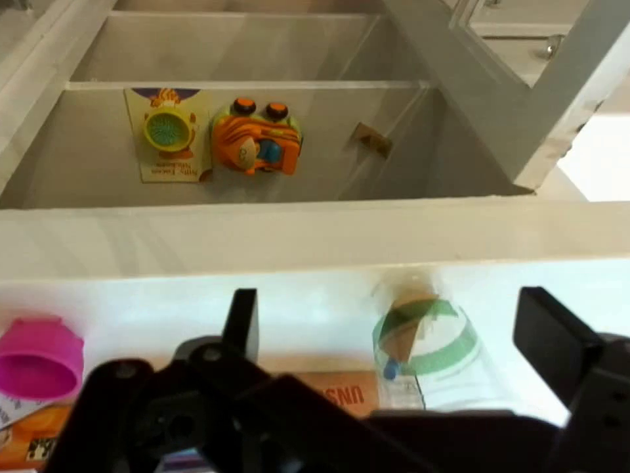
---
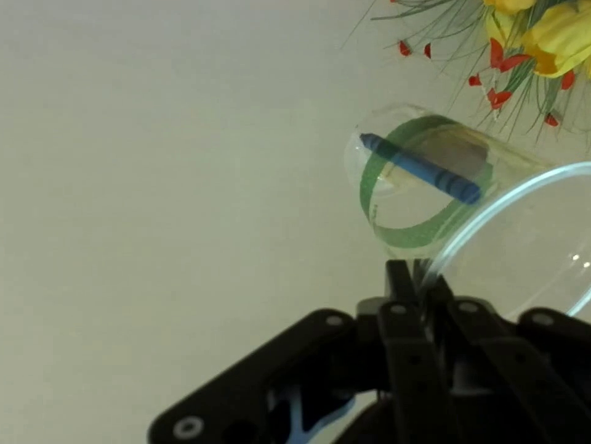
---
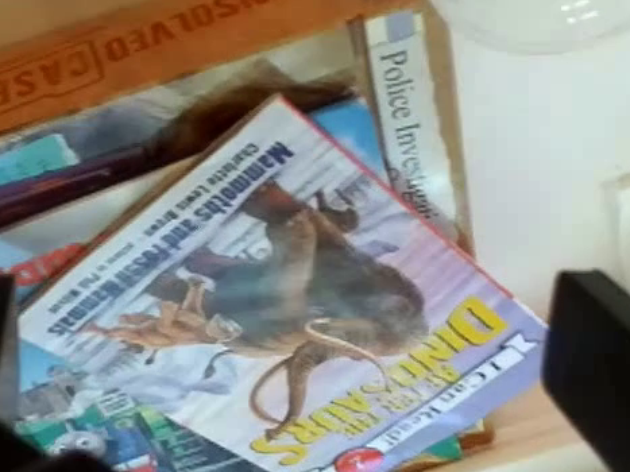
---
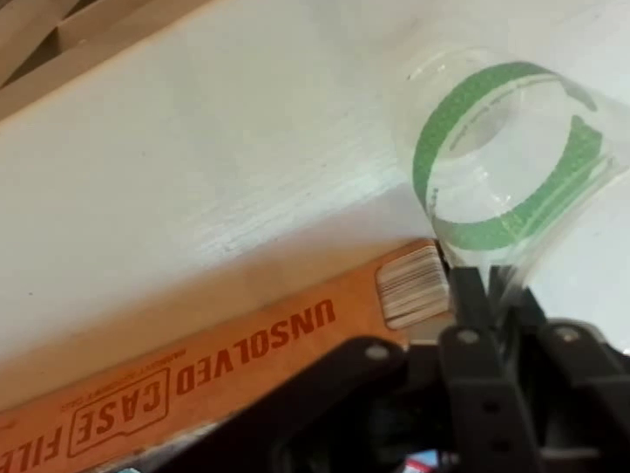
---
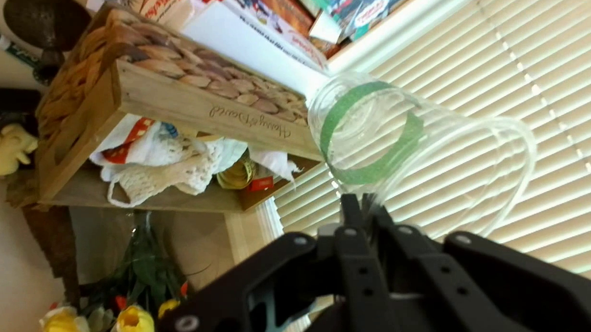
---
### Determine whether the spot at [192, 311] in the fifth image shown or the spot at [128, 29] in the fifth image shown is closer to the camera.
The spot at [192, 311] in the fifth image shown.

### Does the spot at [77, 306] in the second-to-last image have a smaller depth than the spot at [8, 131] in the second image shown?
Yes.

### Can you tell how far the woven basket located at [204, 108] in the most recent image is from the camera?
343 mm.

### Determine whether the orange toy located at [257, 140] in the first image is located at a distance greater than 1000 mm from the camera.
No.

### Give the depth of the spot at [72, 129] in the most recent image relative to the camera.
332 mm.

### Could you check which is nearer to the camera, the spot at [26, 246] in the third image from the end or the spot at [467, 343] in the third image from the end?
The spot at [26, 246] in the third image from the end.

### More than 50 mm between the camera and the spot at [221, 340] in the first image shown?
Yes.

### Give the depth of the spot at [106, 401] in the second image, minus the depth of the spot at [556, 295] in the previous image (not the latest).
408 mm.

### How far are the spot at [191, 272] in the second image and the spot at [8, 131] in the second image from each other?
256 mm.

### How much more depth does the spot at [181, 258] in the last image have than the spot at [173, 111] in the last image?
465 mm.

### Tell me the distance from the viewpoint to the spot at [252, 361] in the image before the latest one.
273 mm.

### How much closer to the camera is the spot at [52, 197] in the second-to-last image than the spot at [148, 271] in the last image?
429 mm.

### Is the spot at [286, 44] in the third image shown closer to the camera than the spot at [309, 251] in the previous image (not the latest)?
No.

